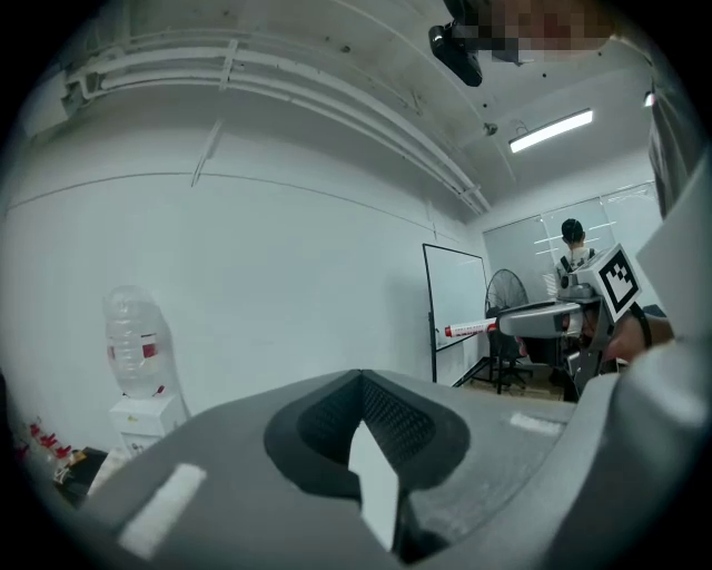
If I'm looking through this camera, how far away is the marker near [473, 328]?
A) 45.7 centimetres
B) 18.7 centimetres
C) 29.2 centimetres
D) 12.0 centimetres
B
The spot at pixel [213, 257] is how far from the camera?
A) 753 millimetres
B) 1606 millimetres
A
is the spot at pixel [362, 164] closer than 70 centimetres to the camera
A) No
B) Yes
A
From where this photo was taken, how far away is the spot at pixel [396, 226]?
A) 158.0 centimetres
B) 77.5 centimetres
A
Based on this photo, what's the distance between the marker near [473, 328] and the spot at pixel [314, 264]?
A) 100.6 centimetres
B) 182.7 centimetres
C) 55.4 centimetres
A
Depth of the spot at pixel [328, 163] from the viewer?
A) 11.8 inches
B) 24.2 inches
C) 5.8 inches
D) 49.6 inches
D
